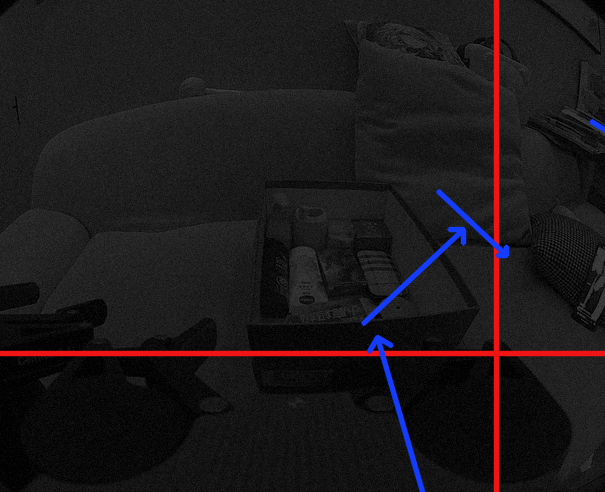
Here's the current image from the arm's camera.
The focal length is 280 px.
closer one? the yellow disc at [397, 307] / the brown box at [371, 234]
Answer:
the yellow disc
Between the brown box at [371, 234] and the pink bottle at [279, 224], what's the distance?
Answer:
about 14.9 cm
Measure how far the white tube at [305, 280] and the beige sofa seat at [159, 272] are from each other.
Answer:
about 24.7 cm
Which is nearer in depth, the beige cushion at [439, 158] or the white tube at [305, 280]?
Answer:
the white tube
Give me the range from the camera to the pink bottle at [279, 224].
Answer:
about 42.0 cm
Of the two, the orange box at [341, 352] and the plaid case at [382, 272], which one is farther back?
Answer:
the plaid case
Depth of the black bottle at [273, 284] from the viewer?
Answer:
about 35.4 cm
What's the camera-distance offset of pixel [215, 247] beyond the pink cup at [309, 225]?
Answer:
about 7.0 cm
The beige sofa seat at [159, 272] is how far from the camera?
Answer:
about 42.9 cm
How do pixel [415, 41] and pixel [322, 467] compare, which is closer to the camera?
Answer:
pixel [322, 467]
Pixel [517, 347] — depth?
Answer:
about 28.6 cm
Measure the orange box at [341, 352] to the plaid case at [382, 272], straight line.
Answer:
about 20.0 cm
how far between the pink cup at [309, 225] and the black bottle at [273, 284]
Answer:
about 10.9 cm
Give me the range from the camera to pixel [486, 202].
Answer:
about 46.7 cm
